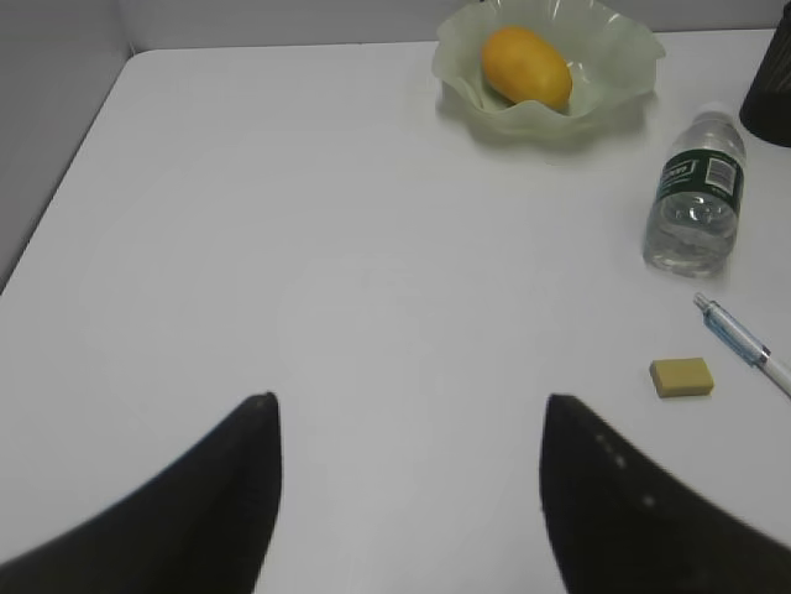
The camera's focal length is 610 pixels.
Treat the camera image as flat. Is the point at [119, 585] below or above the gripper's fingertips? In the camera image, the point at [119, 585] is below the gripper's fingertips.
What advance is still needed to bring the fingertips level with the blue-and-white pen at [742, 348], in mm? 262 mm ahead.
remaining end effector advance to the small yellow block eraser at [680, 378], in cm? Estimated 23.5 cm.
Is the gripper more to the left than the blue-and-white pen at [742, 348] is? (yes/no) yes
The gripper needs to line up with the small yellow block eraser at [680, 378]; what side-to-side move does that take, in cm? For the small yellow block eraser at [680, 378]: 17.3 cm right.
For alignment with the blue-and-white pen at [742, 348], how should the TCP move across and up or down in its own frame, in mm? The in-plane displacement from the gripper axis to the blue-and-white pen at [742, 348] amounts to 223 mm right and 113 mm down.
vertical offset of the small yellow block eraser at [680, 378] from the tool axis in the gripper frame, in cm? The up/down offset of the small yellow block eraser at [680, 378] from the tool axis, in gripper coordinates, is 12.0 cm down.
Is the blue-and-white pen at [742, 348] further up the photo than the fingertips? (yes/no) Yes.
